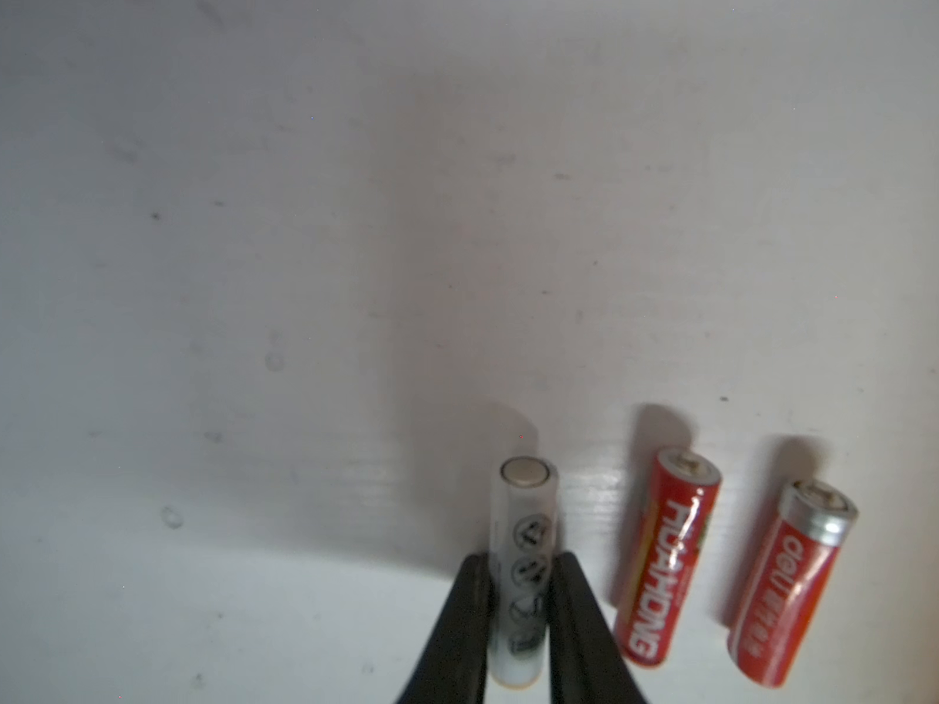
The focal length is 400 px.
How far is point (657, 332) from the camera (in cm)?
8.0
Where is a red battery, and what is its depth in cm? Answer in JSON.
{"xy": [815, 519], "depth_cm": 8.2}
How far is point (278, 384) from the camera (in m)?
0.080
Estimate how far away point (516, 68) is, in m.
0.066
